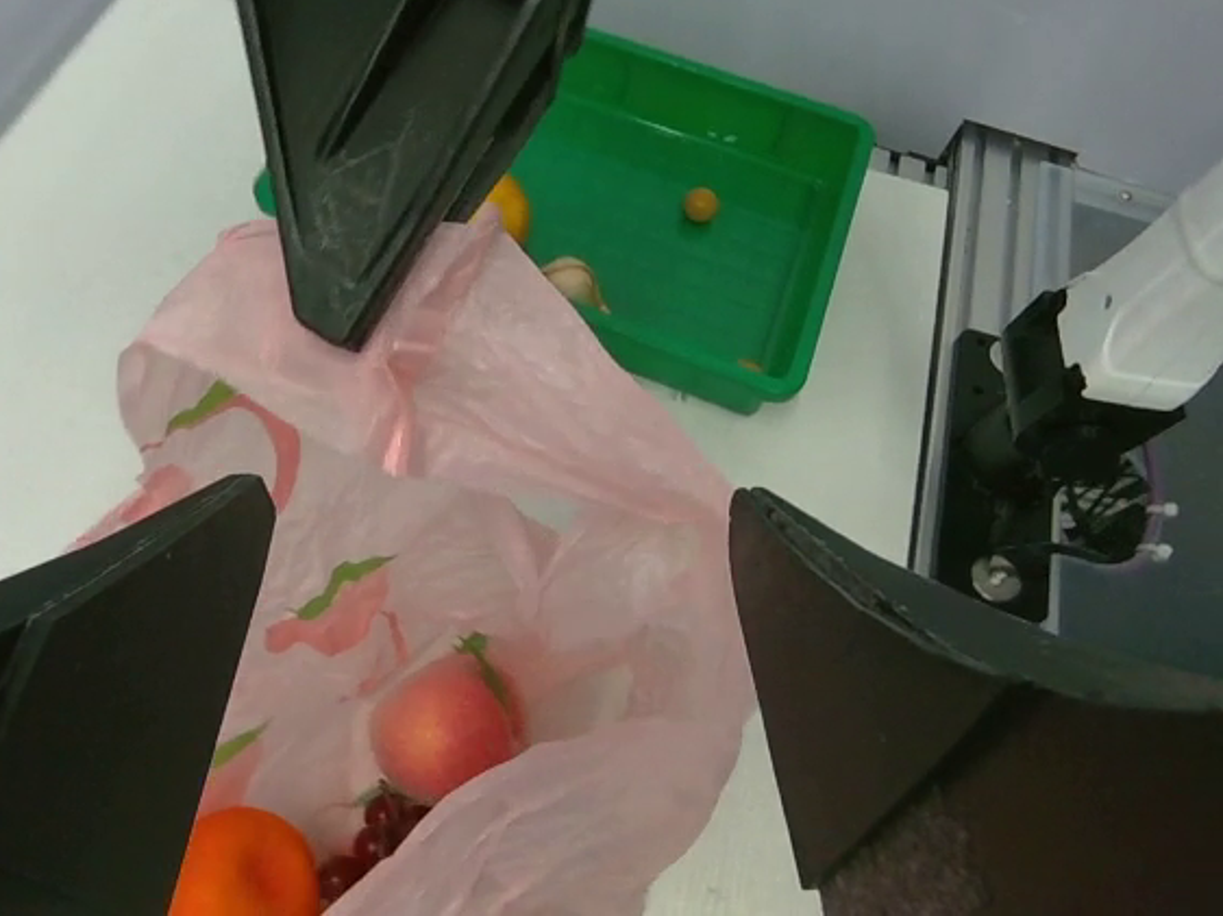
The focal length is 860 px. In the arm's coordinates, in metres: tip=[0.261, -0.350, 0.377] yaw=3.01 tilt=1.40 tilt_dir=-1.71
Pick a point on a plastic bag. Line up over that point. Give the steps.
Plastic bag: at (477, 416)
Where the gripper would land: (484, 758)
Gap right in the image: about -0.004 m
Gap up in the image: about 0.026 m
Image right, in the arm's axes = (cos(yaw), sin(yaw)) = (cos(3.01), sin(3.01)) = (-0.991, 0.131)
Image up, in the arm's axes = (-sin(yaw), cos(yaw)) = (-0.131, -0.991)
Move = gap right * image right + gap up * image up = -0.004 * (-0.991, 0.131) + 0.026 * (-0.131, -0.991) = (0.001, -0.026) m
Target = tip + move = (0.261, -0.350) + (0.001, -0.026) = (0.262, -0.376) m
Distance to move = sqrt(0.001^2 + (-0.026)^2) = 0.026 m
Lined up already (within 0.02 m)? 0.026 >= 0.02, so no
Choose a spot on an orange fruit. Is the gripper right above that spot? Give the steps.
Orange fruit: at (251, 867)
Where the gripper would land: (484, 758)
Gap right in the image: about -0.094 m
Gap up in the image: about -0.056 m
Image right, in the arm's axes = (cos(yaw), sin(yaw)) = (cos(3.01), sin(3.01)) = (-0.991, 0.131)
Image up, in the arm's axes = (-sin(yaw), cos(yaw)) = (-0.131, -0.991)
Move = gap right * image right + gap up * image up = -0.094 * (-0.991, 0.131) + (-0.056) * (-0.131, -0.991) = (0.100, 0.043) m
Target = tip + move = (0.261, -0.350) + (0.100, 0.043) = (0.361, -0.307) m
Distance to move = sqrt(0.100^2 + 0.043^2) = 0.109 m
Lined up (within 0.02 m)? 0.109 >= 0.02, so no
